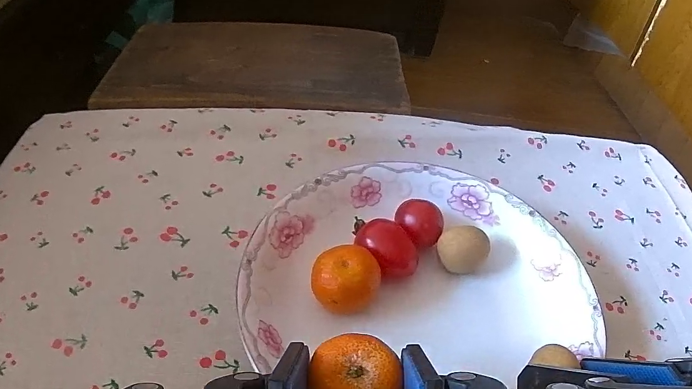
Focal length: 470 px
Sweeping a ruler's edge top-to-bottom across the picture, which object does it meet first, the red tomato located at (x=422, y=218) or the small orange located at (x=356, y=376)?
Answer: the red tomato
The flowered white plate located at (x=533, y=294) sits toward which compass direction, west or east, if this photo was taken with the camera level and looking north?
Answer: east
